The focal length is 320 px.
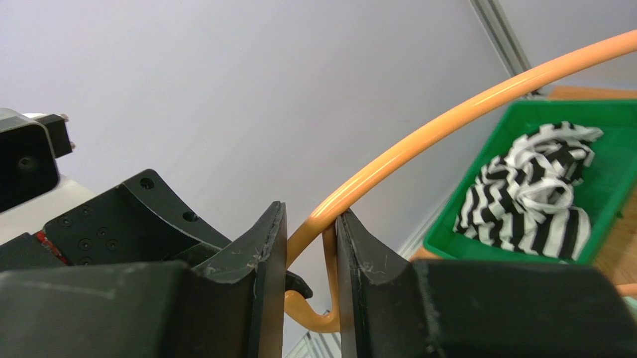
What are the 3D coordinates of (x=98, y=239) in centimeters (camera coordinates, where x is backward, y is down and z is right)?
(-16.5, 3.2, -11.2)

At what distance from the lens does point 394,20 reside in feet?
1.970

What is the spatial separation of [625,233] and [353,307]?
23.37 inches

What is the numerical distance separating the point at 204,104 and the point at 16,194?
39.4 cm

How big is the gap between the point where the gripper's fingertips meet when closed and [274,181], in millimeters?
476

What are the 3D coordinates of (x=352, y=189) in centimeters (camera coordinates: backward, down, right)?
(-13.0, 0.5, 1.5)

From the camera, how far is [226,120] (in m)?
0.551

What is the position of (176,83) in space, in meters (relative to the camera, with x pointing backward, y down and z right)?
(-0.506, -0.149, -0.218)

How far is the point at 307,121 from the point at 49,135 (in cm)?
46.4

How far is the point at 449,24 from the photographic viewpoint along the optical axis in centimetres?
64.4

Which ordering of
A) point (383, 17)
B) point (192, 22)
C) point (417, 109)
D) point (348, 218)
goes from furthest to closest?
1. point (417, 109)
2. point (383, 17)
3. point (192, 22)
4. point (348, 218)

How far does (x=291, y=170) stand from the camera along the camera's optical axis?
0.625 m

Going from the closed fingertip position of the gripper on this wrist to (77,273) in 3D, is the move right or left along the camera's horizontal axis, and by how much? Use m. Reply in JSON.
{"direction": "left", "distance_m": 0.025}

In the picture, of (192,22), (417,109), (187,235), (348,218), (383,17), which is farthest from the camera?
(417,109)

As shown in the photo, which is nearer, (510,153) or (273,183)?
(510,153)

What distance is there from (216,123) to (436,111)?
46.5cm

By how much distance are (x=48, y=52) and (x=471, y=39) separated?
74.8 centimetres

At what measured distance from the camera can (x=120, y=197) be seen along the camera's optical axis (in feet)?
0.586

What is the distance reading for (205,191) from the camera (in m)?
0.578

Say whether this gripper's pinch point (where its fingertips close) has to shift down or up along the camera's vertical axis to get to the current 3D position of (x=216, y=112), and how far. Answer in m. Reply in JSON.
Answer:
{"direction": "up", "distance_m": 0.128}

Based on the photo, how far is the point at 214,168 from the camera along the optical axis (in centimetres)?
57.0

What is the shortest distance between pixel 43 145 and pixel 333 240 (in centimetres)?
15.6

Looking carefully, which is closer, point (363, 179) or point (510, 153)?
point (363, 179)

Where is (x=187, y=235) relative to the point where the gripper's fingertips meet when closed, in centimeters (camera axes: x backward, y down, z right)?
(-2.1, 1.4, -6.7)

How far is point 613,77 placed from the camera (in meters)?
0.594

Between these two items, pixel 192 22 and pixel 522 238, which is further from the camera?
pixel 522 238

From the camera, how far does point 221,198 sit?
1.946ft
